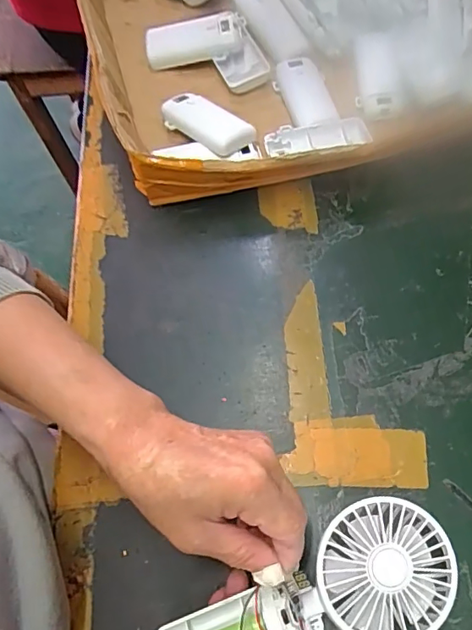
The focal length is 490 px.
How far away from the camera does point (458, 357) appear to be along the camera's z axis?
37.3 cm

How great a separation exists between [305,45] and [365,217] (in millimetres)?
210

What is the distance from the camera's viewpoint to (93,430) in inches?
11.18

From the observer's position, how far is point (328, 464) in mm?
348

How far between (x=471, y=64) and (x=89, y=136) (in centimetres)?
38.3

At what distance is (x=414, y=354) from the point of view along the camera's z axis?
1.250ft

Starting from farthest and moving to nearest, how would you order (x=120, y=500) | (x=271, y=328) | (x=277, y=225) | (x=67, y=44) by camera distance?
(x=67, y=44) > (x=277, y=225) > (x=271, y=328) > (x=120, y=500)

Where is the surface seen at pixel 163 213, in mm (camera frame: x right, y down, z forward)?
(-55, -83, 479)

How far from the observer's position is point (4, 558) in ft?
0.889

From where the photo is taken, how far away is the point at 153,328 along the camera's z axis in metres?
0.425

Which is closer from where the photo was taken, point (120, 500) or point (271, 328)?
point (120, 500)

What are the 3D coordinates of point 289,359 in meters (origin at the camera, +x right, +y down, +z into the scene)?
(0.047, 0.039, 0.394)

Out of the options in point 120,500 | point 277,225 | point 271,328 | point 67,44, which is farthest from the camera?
point 67,44

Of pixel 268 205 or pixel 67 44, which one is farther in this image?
pixel 67 44

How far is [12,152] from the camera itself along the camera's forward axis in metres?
1.594

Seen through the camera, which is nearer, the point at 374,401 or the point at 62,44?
the point at 374,401

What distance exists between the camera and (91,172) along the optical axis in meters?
0.508

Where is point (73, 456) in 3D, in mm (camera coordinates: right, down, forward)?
(-112, 108, 379)

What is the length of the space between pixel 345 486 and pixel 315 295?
0.163 meters

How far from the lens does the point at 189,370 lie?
0.403 metres

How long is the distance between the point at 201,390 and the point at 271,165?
194mm

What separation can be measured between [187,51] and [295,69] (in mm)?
106

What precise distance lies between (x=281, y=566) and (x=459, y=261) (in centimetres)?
30.0
